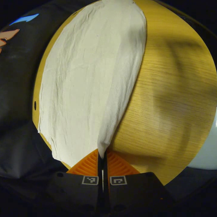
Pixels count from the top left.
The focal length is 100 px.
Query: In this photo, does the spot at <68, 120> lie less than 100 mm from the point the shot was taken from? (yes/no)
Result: no
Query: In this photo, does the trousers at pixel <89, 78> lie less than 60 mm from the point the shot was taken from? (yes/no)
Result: no
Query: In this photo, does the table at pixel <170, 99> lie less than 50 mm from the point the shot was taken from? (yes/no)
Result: no
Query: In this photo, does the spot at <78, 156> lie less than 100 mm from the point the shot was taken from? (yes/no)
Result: no
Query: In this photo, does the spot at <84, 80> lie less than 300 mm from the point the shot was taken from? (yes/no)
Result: yes
